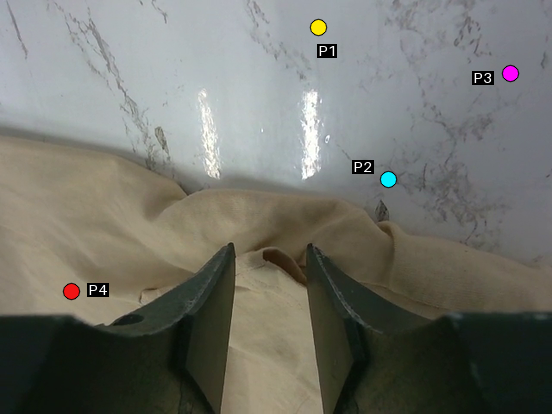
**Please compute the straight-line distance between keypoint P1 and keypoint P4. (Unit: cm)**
33.0 cm

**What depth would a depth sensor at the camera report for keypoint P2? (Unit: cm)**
14.1 cm

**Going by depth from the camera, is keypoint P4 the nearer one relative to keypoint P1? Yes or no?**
No

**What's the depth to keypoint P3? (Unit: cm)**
10.8 cm

